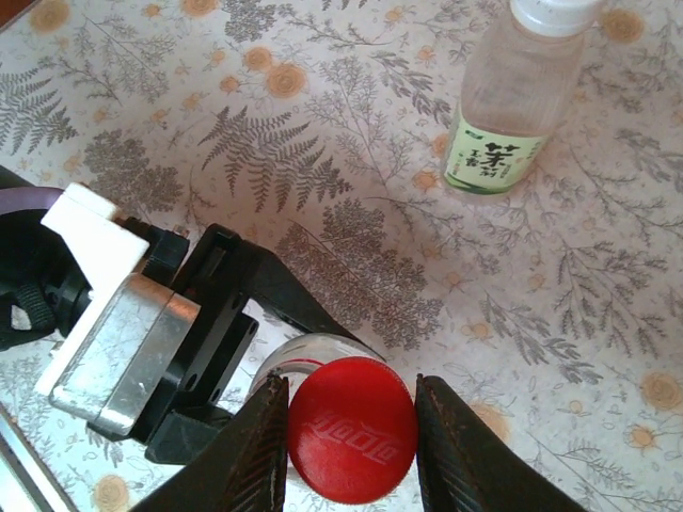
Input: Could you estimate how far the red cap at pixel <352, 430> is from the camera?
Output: The picture puts the red cap at pixel <352, 430> at a depth of 0.089 meters.
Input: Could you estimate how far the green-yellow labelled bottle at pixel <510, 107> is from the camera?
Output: The picture puts the green-yellow labelled bottle at pixel <510, 107> at a depth of 0.231 meters.
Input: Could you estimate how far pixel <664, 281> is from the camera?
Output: The picture puts pixel <664, 281> at a depth of 0.332 meters.
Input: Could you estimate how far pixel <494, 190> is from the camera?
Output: The picture puts pixel <494, 190> at a depth of 0.323 meters.
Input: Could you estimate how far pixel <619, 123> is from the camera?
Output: The picture puts pixel <619, 123> at a depth of 0.371 meters.
